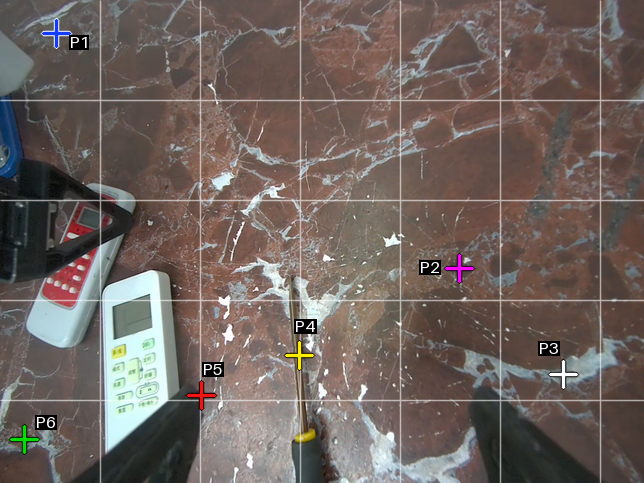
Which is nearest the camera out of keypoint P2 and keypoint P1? Keypoint P2 is closer.
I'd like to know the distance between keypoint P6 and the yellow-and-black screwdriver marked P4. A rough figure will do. About 26 cm, straight-line.
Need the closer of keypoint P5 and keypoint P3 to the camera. Keypoint P3 sits closer.
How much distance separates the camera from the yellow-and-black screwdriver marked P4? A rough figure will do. 19 cm, roughly.
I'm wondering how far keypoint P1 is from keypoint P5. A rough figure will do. About 46 cm, straight-line.
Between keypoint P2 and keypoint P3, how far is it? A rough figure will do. Around 8 cm.
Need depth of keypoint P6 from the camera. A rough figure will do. Close to 24 cm.
